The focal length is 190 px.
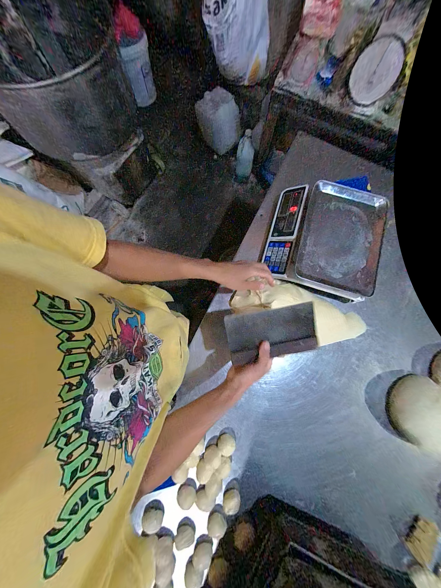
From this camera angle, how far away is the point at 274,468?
545mm

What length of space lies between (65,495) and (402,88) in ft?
4.58

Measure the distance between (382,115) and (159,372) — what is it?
1.27 m

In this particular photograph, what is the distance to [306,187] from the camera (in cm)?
58.8

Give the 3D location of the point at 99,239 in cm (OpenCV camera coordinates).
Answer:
(-17.7, -8.0, 27.6)

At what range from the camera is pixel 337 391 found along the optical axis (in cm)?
58.9

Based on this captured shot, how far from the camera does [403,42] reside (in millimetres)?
687

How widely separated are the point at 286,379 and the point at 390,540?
18.65 inches

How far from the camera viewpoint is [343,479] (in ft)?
1.79

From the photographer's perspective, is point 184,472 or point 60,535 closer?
point 60,535

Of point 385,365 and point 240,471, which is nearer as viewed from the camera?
point 240,471

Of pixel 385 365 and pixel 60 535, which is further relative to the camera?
pixel 385 365

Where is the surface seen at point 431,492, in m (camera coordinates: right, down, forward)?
(0.597, 0.562, 0.533)

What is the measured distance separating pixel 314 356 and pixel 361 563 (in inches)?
18.45

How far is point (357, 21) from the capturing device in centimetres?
70.6

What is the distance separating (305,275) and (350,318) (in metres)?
0.24

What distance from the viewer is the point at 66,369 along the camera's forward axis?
0.16 metres

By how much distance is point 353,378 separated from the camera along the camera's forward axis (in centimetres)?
59.4

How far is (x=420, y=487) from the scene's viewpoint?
0.54 metres

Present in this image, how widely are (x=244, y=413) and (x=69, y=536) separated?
20.03 inches

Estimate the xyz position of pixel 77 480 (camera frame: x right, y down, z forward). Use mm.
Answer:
(-116, 152, 154)

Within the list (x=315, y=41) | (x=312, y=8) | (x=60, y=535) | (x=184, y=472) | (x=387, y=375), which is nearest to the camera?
(x=60, y=535)

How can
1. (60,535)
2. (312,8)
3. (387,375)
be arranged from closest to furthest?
(60,535) < (387,375) < (312,8)
